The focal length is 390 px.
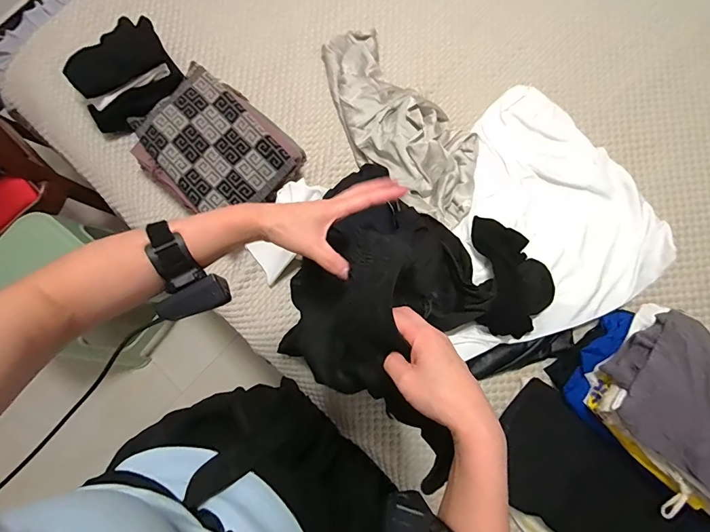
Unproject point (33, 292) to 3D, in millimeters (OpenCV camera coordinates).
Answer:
(-276, 23, 339)

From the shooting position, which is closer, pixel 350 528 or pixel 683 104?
pixel 350 528

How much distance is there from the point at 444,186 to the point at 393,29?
47.4cm

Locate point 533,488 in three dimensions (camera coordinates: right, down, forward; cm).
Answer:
(32.1, 39.9, 70.9)

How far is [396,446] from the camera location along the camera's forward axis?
80.4cm

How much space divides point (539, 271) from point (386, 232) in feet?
1.025

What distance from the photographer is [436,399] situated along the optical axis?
321mm

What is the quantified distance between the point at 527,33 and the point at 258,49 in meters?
0.670

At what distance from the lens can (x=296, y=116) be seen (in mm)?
954

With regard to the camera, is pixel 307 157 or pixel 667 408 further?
pixel 307 157

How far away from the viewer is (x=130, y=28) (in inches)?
35.45

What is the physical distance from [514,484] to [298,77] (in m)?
0.991

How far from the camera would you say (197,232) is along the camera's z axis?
39.6 cm

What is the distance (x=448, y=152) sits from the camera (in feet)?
2.849

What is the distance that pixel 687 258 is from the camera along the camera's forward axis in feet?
2.791

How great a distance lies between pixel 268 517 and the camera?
1.298ft

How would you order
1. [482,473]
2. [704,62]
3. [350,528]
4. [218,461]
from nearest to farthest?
1. [482,473]
2. [218,461]
3. [350,528]
4. [704,62]

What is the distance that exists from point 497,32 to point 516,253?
57.9cm

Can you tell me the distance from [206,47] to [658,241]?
1.135 m

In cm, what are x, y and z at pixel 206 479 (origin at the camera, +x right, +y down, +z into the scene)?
(-14.3, 20.5, 37.9)

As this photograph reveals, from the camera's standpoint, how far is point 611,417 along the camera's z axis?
65.8cm

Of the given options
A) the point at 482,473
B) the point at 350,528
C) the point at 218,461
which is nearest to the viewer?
the point at 482,473

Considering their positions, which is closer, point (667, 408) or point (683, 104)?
point (667, 408)
